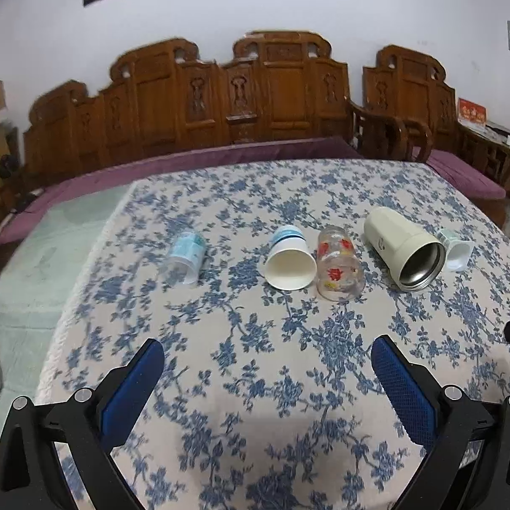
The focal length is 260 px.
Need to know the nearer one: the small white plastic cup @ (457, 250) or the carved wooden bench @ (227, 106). the small white plastic cup
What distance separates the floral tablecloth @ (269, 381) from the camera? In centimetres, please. 27.0 cm
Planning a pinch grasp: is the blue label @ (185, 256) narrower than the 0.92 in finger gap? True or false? false
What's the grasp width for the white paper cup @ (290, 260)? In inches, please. 2.7 in
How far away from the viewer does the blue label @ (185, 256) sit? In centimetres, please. 35.3 cm
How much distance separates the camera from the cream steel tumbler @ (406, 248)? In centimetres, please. 31.4 cm
